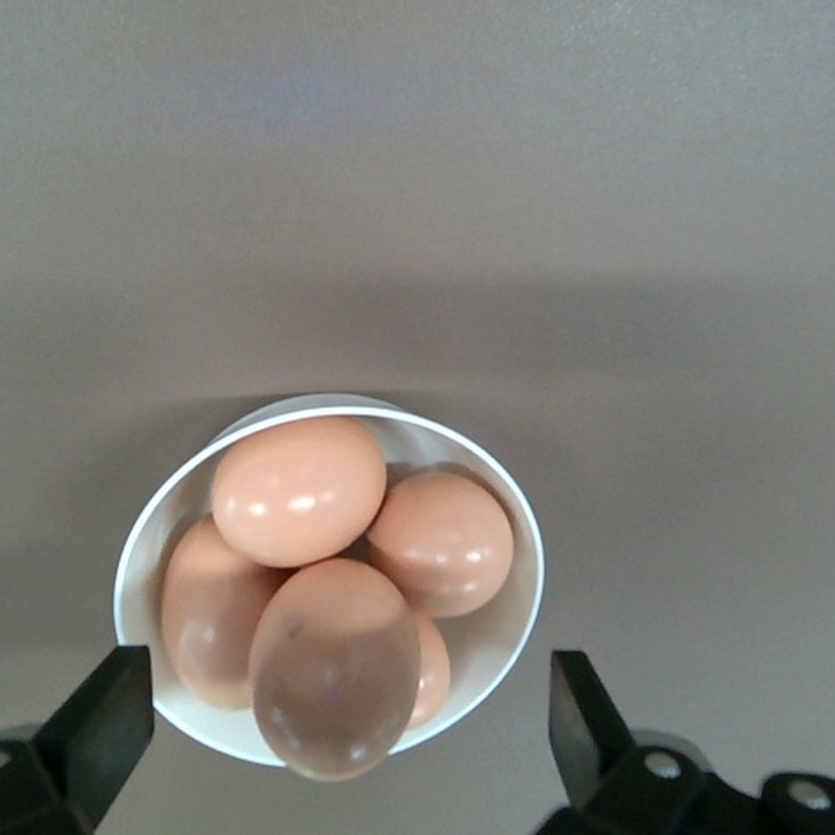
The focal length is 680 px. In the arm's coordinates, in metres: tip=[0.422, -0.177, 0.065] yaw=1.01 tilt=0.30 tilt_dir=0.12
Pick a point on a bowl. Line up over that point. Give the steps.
Bowl: at (485, 641)
Spot straight below the gripper: (356, 664)
Offset right in the picture ≈ 0.044 m
Offset up in the picture ≈ -0.025 m, after correcting for the viewing angle (in raw pixels, the point is above the landing spot)
Picture right, in the arm's axes = (cos(yaw), sin(yaw)) = (cos(1.01), sin(1.01)) = (0.532, 0.847)
Picture up, in the arm's axes = (-sin(yaw), cos(yaw)) = (-0.847, 0.532)
Move = offset right × picture right + offset up × picture up = 0.044 × (0.532, 0.847) + (-0.025) × (-0.847, 0.532) = (0.045, 0.024) m
Goal = tip + move = (0.422, -0.177) + (0.045, 0.024) = (0.467, -0.153) m
Distance to move = √(0.045² + 0.024²) = 0.051 m
Lined up already (within 0.02 m)? 0.051 ≥ 0.02, so no
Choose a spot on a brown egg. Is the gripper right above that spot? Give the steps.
Brown egg: at (336, 650)
Spot straight below the gripper: (356, 664)
Offset right in the picture ≈ -0.005 m
Offset up in the picture ≈ 0.008 m
Picture right, in the arm's axes = (cos(yaw), sin(yaw)) = (cos(1.01), sin(1.01)) = (0.532, 0.847)
Picture up, in the arm's axes = (-sin(yaw), cos(yaw)) = (-0.847, 0.532)
Move = offset right × picture right + offset up × picture up = -0.005 × (0.532, 0.847) + 0.008 × (-0.847, 0.532) = (-0.009, 0.000) m
Goal = tip + move = (0.422, -0.177) + (-0.009, 0.000) = (0.413, -0.177) m
Distance to move = √((-0.009)² + 0.000²) = 0.009 m
Lined up (within 0.02 m)? 0.009 < 0.02, so yes
